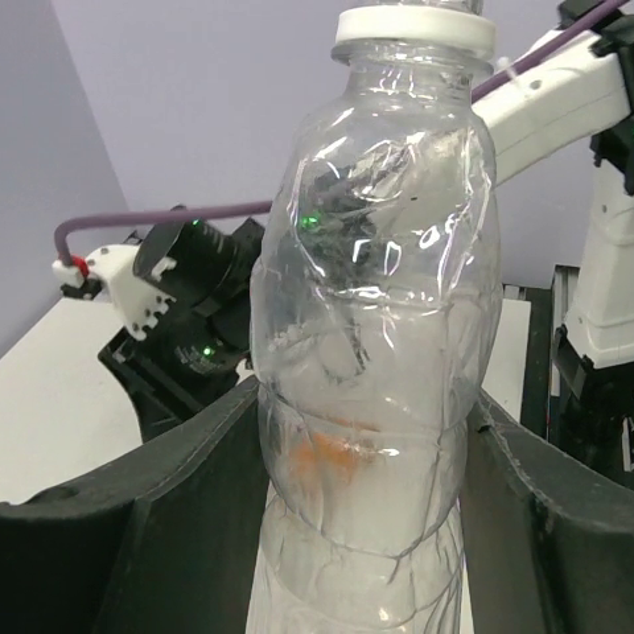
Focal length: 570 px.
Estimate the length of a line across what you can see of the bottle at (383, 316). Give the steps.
Physical size: about 4.7 cm
Edges: (252, 315), (498, 317)
Size in the image = sqrt((498 - 252)^2 + (317 - 315)^2) = 246 px
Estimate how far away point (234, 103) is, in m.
0.833
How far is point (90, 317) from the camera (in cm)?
84.5
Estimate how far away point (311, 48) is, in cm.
75.4
